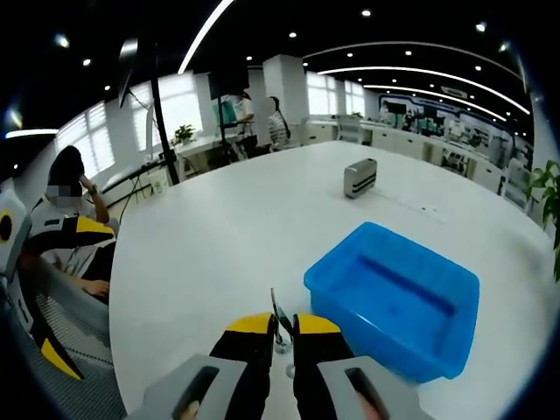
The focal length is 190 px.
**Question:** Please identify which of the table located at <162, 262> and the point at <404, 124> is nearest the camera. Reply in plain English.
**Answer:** The closer one is the table located at <162, 262>.

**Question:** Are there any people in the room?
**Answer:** Yes, several people can be seen around the room.

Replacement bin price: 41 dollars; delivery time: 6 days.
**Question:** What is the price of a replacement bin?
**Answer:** A replacement bin costs 41 dollars.

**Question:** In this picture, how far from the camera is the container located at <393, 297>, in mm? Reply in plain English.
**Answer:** 169 mm from the camera.

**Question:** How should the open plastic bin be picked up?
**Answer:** Grip it by the rim and keep it level.

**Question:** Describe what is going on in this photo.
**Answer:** A gripper with black and yellow fingers reaches over a white table in a busy office-like room. On the table are a blue plastic bin and a small grey metallic-looking box, and the gripper seems to have a thin, dark, pointed item between its fingers. People and desks can be seen in the background, with long strip lights on a dark ceiling.

